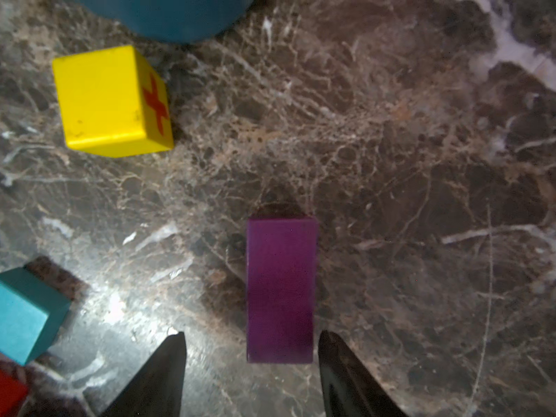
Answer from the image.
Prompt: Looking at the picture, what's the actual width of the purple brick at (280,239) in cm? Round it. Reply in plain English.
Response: Looks like 3 cm.

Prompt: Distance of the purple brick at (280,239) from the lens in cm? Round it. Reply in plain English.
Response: It's roughly 10 cm from the lens.

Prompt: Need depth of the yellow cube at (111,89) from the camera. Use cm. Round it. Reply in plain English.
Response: 8 cm from the camera.

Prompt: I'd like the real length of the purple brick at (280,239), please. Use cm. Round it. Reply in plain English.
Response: About 6 cm.

